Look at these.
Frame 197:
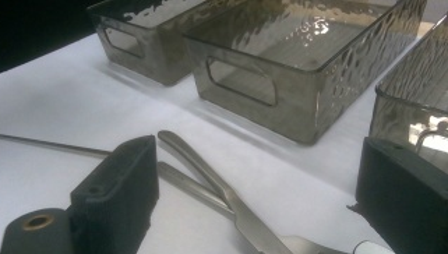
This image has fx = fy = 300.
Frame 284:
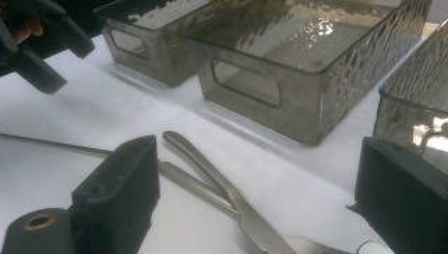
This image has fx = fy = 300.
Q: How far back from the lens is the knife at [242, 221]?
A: 0.210 m from the camera.
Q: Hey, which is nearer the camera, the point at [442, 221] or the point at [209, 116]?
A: It looks like the point at [442, 221] is nearer.
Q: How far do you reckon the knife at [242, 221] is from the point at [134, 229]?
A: Around 0.142 m.
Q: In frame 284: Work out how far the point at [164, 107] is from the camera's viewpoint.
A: Around 0.353 m.
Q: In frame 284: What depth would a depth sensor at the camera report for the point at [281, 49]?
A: I'd estimate 0.415 m.
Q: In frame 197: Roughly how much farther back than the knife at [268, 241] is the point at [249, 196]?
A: Depth difference is 0.044 m.
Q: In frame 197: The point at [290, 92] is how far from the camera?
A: Around 0.240 m.
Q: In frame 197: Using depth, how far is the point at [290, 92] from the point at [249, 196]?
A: That's roughly 0.088 m.
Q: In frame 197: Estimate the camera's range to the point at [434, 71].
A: Around 0.305 m.
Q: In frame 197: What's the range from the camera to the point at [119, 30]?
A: It's about 0.379 m away.
